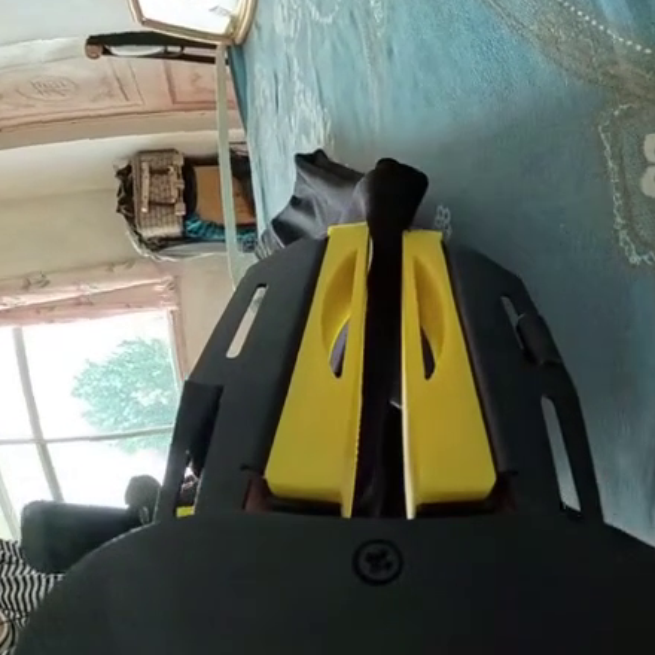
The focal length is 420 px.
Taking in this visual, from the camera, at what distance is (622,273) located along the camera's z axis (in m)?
0.13

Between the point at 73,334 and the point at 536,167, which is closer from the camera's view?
the point at 536,167

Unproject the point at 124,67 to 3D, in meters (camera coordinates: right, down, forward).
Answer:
(-0.900, -1.033, 1.422)

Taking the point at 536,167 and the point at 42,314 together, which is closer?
the point at 536,167

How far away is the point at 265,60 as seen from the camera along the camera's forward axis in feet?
2.64

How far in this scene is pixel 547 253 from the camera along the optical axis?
169 millimetres

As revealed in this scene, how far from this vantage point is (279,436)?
7.3cm

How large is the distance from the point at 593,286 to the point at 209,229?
2.69m

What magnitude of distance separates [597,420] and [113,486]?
13.800 ft

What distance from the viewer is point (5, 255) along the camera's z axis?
2773mm

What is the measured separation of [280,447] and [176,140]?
2557 millimetres

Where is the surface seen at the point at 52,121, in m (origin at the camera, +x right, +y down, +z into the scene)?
(-1.542, -1.019, 1.822)

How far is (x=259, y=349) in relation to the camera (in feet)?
0.28

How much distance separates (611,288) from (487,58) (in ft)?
0.45

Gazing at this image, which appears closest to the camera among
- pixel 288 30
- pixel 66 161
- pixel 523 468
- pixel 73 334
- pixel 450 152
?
pixel 523 468

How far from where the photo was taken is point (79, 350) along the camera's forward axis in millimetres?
3217

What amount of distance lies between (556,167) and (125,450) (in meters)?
4.02

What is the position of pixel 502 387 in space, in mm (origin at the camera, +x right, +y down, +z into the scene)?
(32, 12, 74)

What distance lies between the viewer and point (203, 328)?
10.884 ft

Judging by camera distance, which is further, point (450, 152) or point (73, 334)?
point (73, 334)

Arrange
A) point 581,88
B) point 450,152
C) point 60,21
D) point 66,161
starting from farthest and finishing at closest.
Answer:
point 66,161 → point 60,21 → point 450,152 → point 581,88

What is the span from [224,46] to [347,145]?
1.00 metres

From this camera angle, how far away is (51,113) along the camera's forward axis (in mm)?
1737
